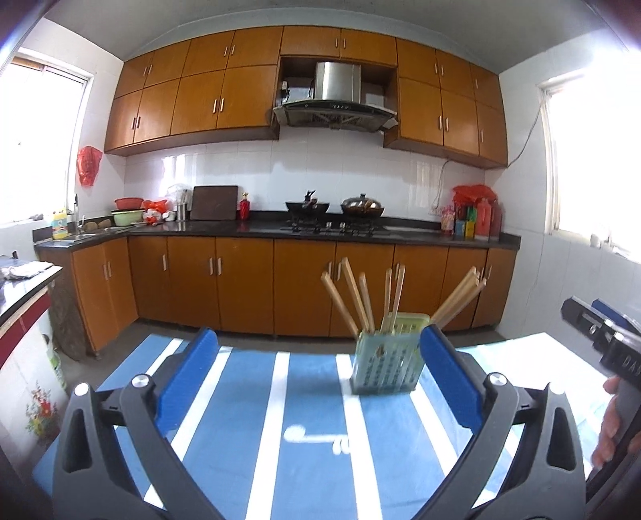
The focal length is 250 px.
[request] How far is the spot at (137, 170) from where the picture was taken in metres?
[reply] 1.85 m
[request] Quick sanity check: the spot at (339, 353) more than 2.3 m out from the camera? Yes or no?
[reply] no
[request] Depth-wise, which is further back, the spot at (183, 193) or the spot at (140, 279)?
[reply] the spot at (183, 193)
